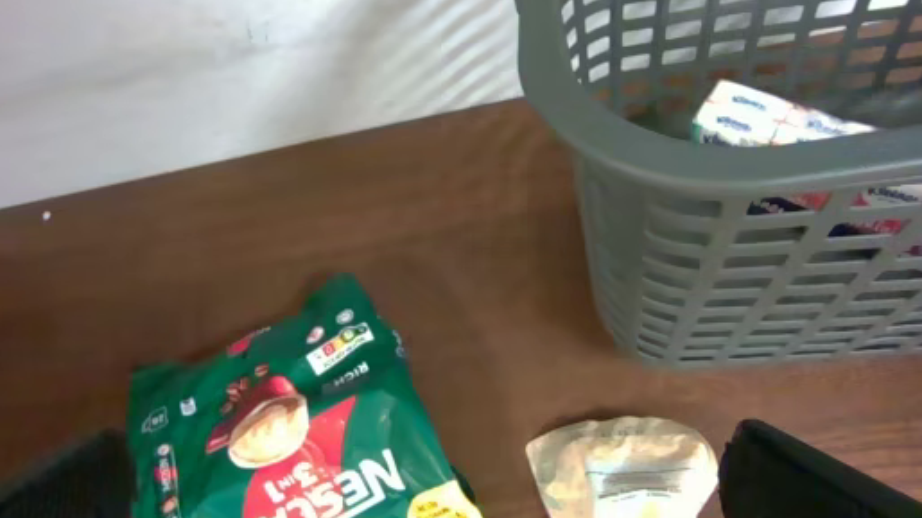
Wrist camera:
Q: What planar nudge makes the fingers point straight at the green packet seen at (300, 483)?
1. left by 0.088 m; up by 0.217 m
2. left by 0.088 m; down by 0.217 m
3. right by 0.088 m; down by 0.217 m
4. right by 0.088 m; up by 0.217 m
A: 2. left by 0.088 m; down by 0.217 m
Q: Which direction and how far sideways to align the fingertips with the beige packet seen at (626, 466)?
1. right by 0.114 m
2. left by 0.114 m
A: 1. right by 0.114 m
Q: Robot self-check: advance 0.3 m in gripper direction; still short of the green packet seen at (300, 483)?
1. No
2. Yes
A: 1. No
